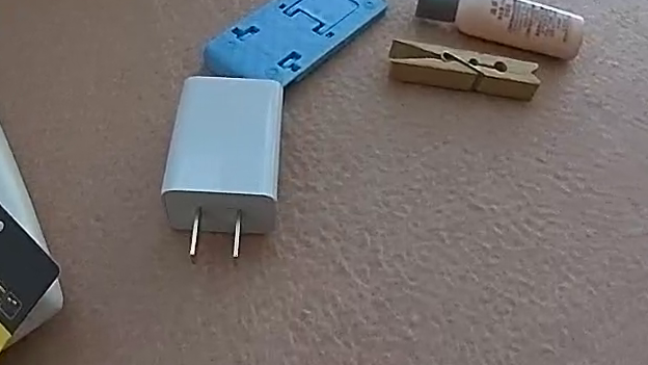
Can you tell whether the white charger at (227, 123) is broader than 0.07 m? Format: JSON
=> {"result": false}
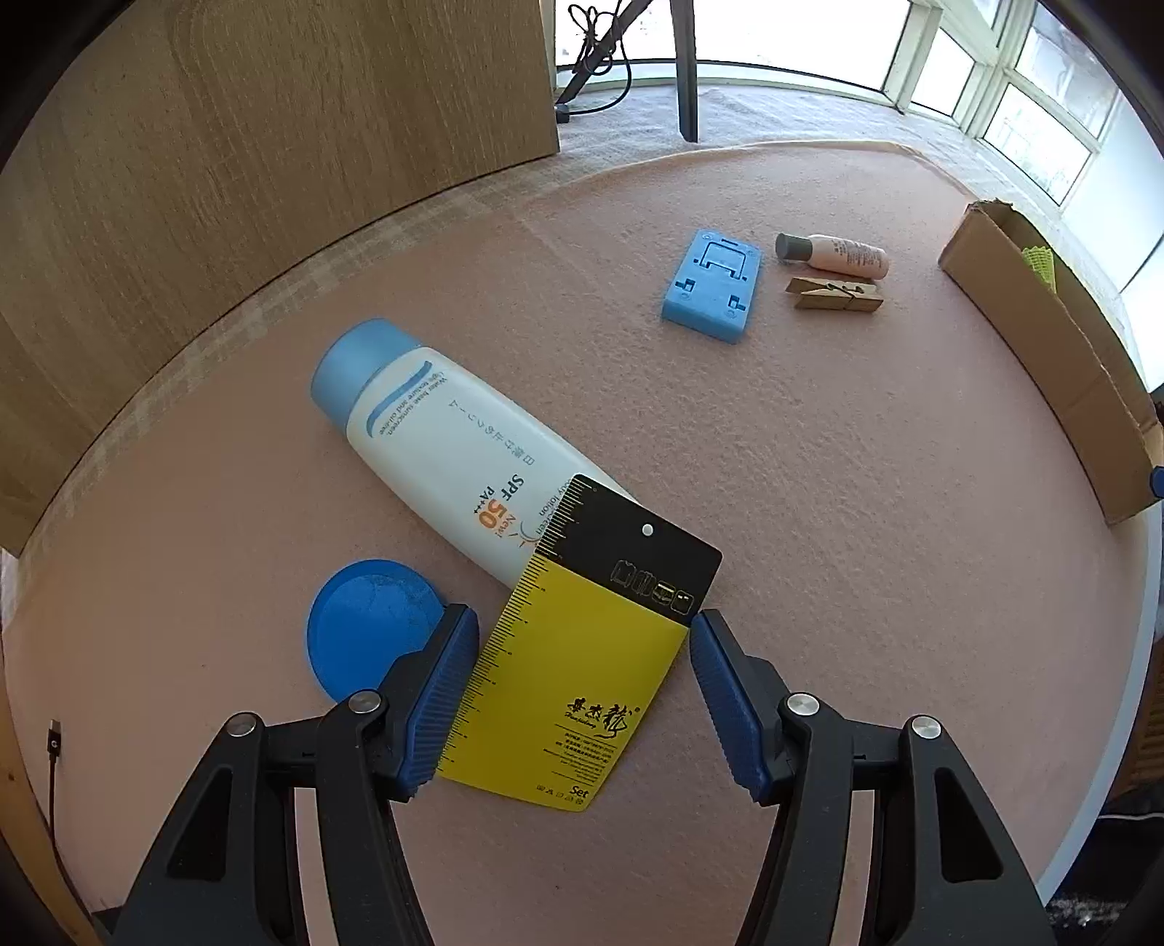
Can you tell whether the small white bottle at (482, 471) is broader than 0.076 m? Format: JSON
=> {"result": false}
